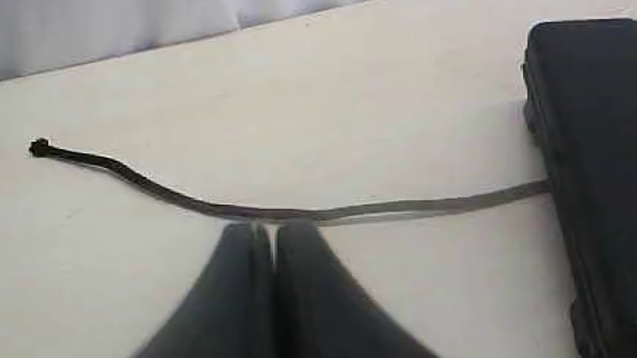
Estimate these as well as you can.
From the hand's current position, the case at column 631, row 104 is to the right.
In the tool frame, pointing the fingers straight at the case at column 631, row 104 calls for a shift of 19.2 centimeters right and 5.8 centimeters down.
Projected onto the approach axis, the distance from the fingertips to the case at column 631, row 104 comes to 26.2 centimeters.
